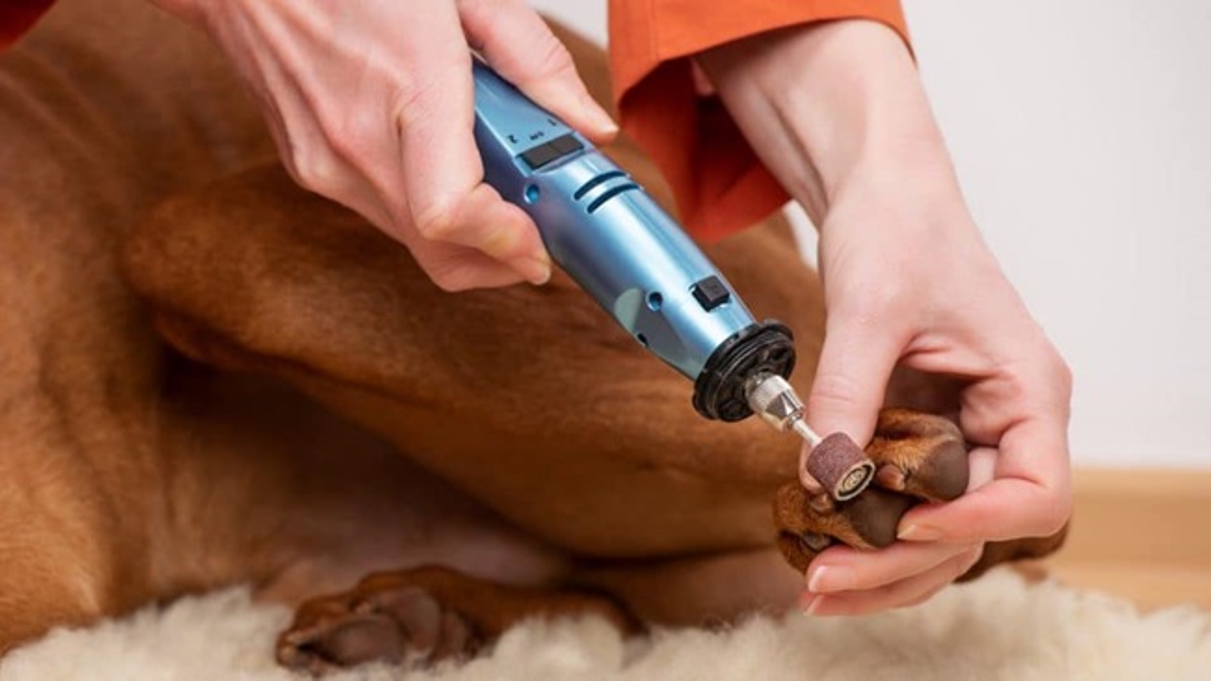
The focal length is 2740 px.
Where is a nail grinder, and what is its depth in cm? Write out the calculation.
Position in the image: (648, 274)
Opposite edges: (473, 62), (860, 490)
Apparent size = √((860 − 473)² + (490 − 62)²) = 577 px
Actual size ≈ 16.5 cm
Depth = focal length × actual size / apparent size = 2740 × 16.5 / 577 = 78.4 cm
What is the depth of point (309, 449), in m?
1.106
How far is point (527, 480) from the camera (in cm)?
104.9
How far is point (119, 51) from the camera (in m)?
1.100
